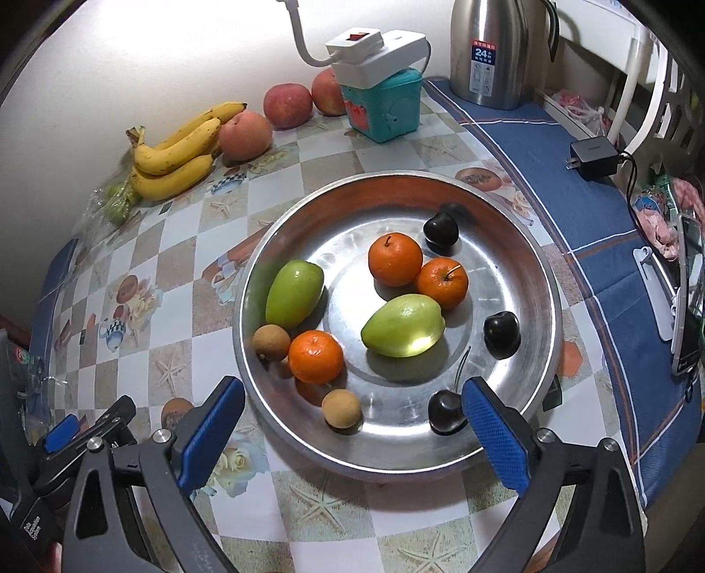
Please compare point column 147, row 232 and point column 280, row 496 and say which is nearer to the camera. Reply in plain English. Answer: point column 280, row 496
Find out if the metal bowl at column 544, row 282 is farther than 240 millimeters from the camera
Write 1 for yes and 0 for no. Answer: 0
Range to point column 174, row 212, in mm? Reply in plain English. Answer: About 299 millimeters from the camera.
